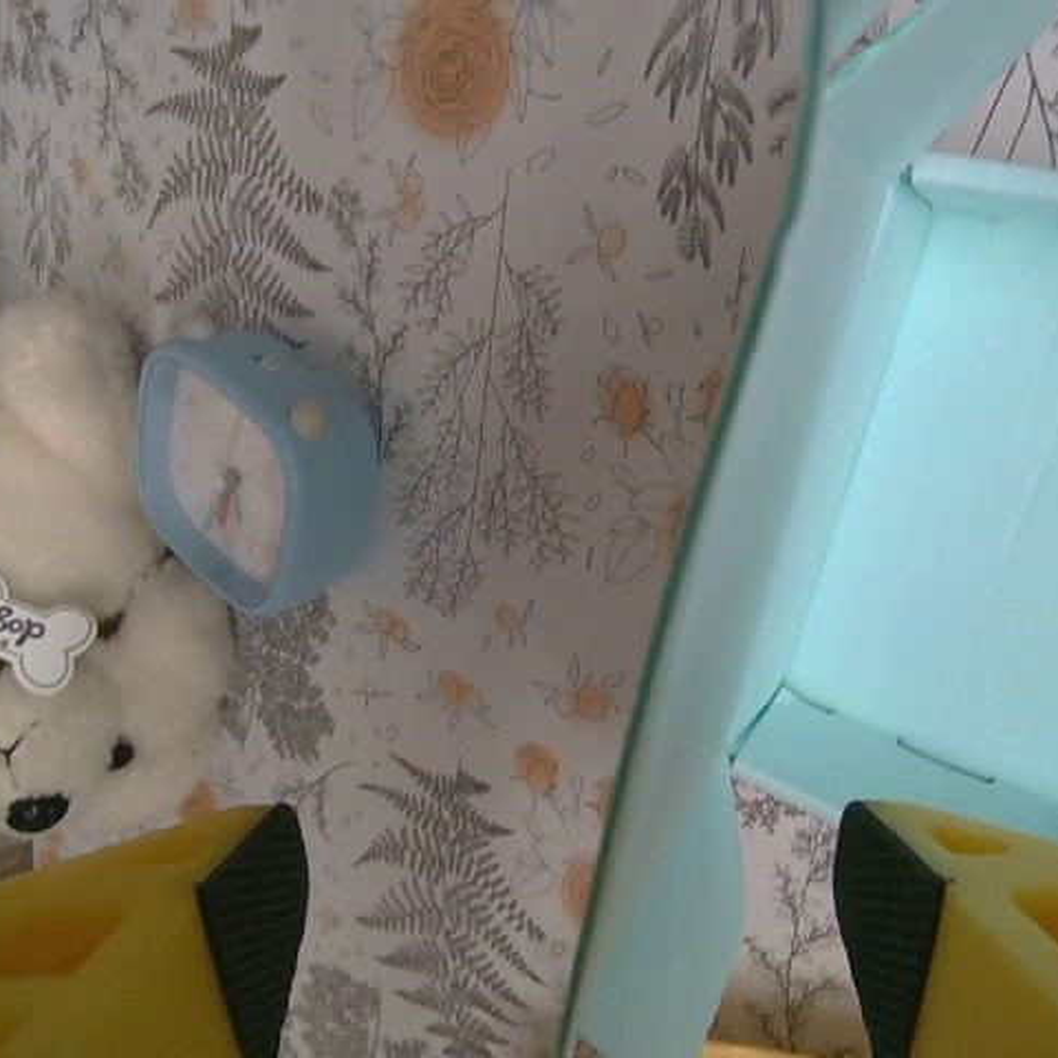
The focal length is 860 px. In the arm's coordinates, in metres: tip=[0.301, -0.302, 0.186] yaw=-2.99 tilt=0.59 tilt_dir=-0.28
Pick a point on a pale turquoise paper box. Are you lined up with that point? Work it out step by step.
Pale turquoise paper box: pixel (957, 594)
Spot straight below the gripper: (883, 538)
Gap right in the image ≈ 0.019 m
Gap up in the image ≈ -0.013 m
Image right, in the arm's axes = (cos(yaw), sin(yaw)) = (cos(-2.99), sin(-2.99)) = (-0.989, -0.151)
Image up, in the arm's axes = (-sin(yaw), cos(yaw)) = (0.151, -0.989)
Move = gap right * image right + gap up * image up = 0.019 * (-0.989, -0.151) + (-0.013) * (0.151, -0.989) = (-0.021, 0.010) m
Target = tip + move = (0.301, -0.302) + (-0.021, 0.010) = (0.280, -0.292) m
Distance to move = sqrt((-0.021)^2 + 0.010^2) = 0.023 m
Lined up (within 0.02 m)? 0.023 >= 0.02, so no
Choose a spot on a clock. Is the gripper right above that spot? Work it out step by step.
Clock: pixel (258, 441)
Spot straight below the gripper: (883, 538)
Gap right in the image ≈ -0.200 m
Gap up in the image ≈ 0.021 m
Image right, in the arm's axes = (cos(yaw), sin(yaw)) = (cos(-2.99), sin(-2.99)) = (-0.989, -0.151)
Image up, in the arm's axes = (-sin(yaw), cos(yaw)) = (0.151, -0.989)
Move = gap right * image right + gap up * image up = -0.200 * (-0.989, -0.151) + 0.021 * (0.151, -0.989) = (0.201, 0.009) m
Target = tip + move = (0.301, -0.302) + (0.201, 0.009) = (0.502, -0.293) m
Distance to move = sqrt(0.201^2 + 0.009^2) = 0.201 m
Lined up (within 0.02 m)? 0.201 >= 0.02, so no
